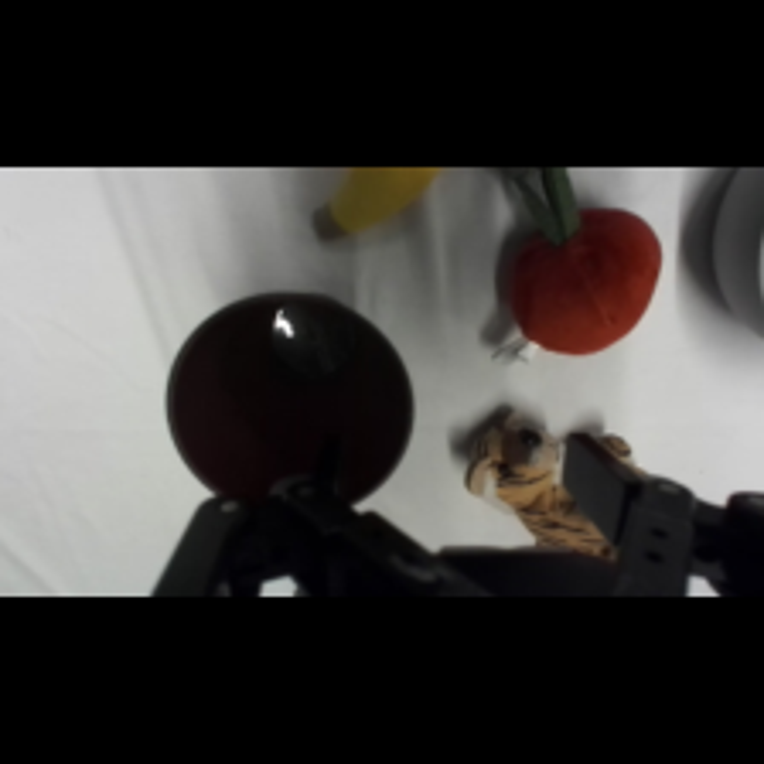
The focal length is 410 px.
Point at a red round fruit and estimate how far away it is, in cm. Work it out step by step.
Position in the image: (584, 295)
Opposite edges: (584, 213), (584, 353)
Size in the image = 353 - 213 = 140 px
True size ≈ 7.5 cm
Distance = focal length * true size / size in the image = 410 * 7.5 / 140 = 22.0 cm
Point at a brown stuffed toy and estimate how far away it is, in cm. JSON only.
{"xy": [520, 458], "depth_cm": 26.5}
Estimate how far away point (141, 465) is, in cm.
29.6
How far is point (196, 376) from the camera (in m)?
0.166
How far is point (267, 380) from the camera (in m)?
0.242
